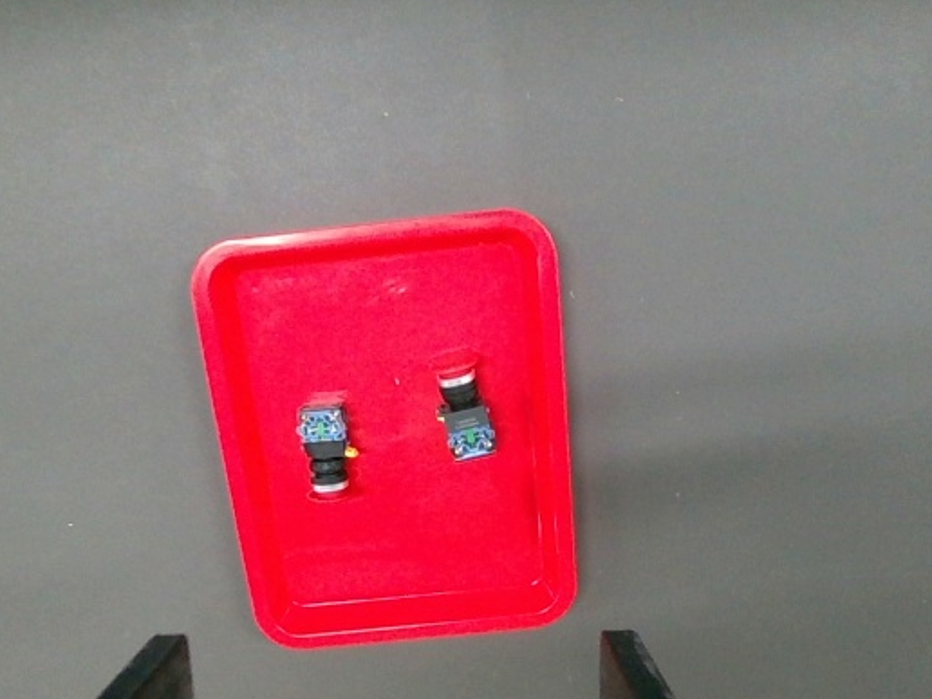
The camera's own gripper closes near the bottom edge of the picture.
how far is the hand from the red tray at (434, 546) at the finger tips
I estimate 424 millimetres.
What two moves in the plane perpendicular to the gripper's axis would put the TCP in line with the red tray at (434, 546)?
It's 3 millimetres right and 85 millimetres down.
